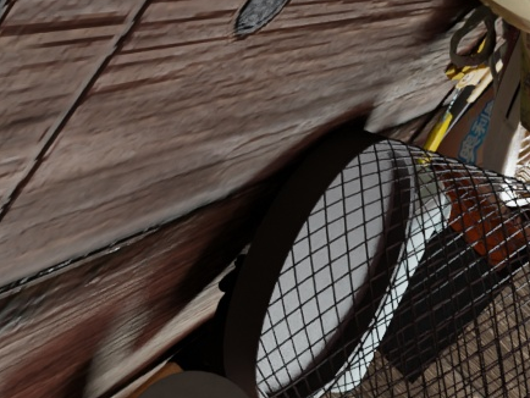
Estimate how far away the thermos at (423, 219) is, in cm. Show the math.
Edge pixels: (439, 157), (352, 390)
True span parallel to the image plane ~ 19.4 cm
Apparent span = sqrt((439 - 352)**2 + (390 - 157)**2) = 249 px
Focal length ~ 1120 px
Distance = focal length * true span / apparent span = 1120 * 19.4 / 249 = 87.3 cm
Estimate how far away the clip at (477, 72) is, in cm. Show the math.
Edge pixels: (450, 81), (503, 41)
True span parallel to the image plane ~ 4.9 cm
Apparent span = sqrt((503 - 450)**2 + (81 - 41)**2) = 66 px
Distance = focal length * true span / apparent span = 1120 * 4.9 / 66 = 83.2 cm
